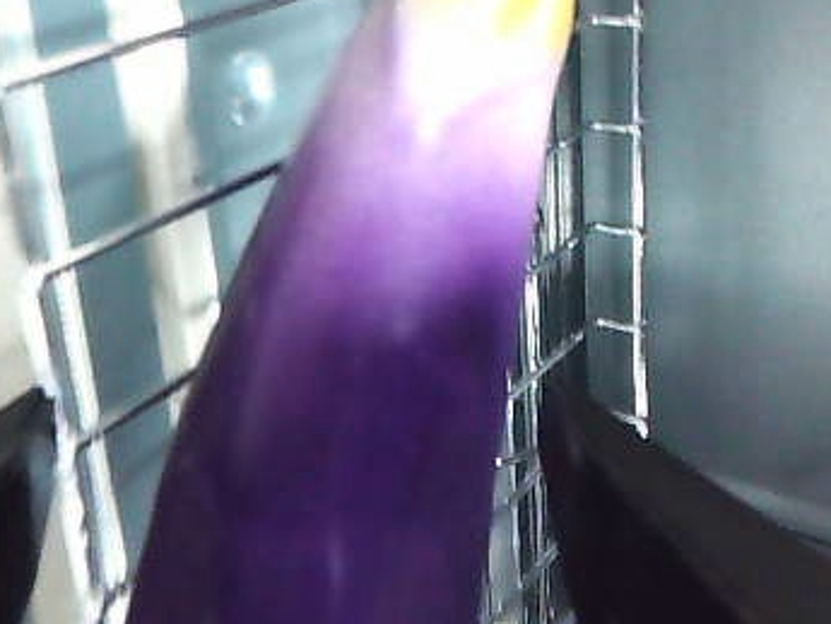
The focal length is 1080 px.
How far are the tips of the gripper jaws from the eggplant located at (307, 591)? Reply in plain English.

That's about 2.7 centimeters.

